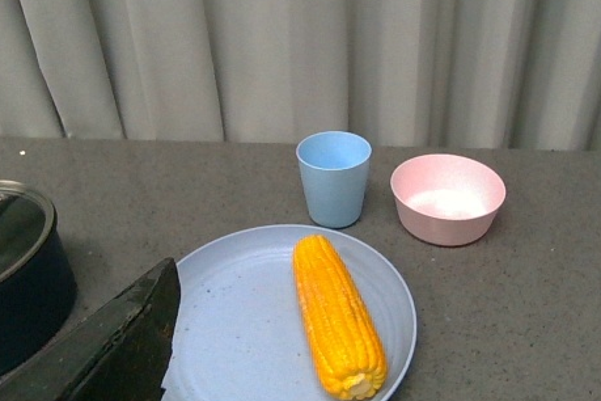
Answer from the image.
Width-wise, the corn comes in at 5.1 cm.
